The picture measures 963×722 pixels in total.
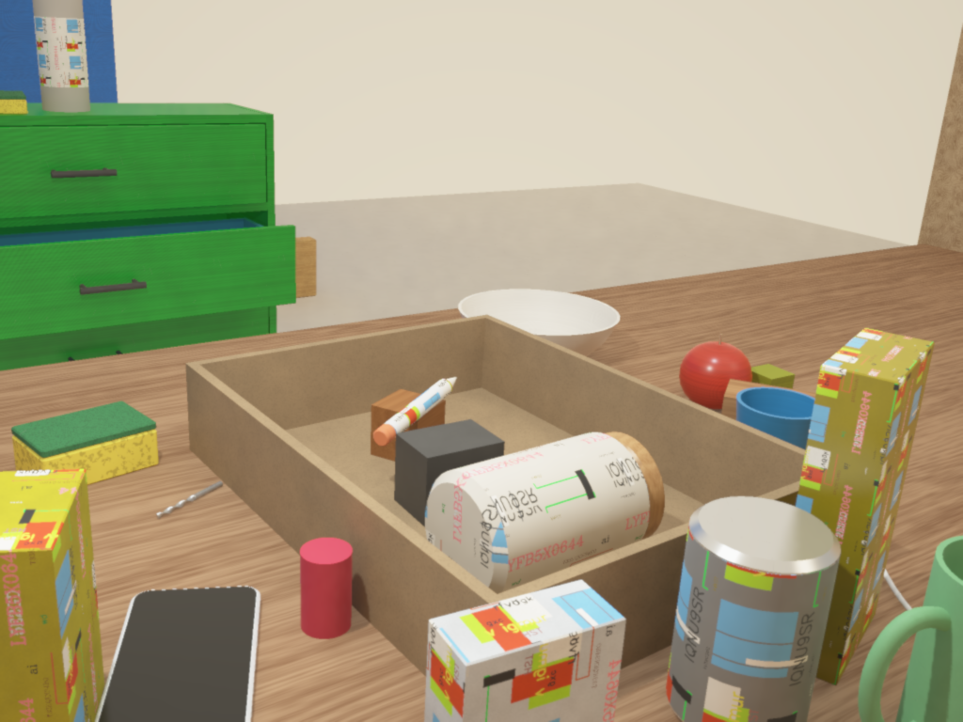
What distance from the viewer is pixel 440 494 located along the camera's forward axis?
0.596 meters

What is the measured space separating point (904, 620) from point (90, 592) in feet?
1.271

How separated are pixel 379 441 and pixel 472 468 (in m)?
0.144

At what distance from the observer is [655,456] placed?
0.778 metres

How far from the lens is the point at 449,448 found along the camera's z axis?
68.5 centimetres

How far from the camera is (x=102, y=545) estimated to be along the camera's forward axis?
2.116ft

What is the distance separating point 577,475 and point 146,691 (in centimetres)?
27.3

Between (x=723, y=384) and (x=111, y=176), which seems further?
(x=111, y=176)

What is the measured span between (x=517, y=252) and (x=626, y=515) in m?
3.992

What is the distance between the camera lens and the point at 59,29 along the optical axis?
159.0 cm

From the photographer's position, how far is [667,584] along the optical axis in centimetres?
55.3

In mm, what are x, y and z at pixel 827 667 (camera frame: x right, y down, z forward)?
(194, 172, 546)

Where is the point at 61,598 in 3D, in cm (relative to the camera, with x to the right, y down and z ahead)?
(-18.0, 10.2, 41.7)

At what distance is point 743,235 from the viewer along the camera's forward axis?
5.254m

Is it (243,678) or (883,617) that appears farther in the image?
(883,617)

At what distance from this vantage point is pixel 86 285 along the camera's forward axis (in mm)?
1552
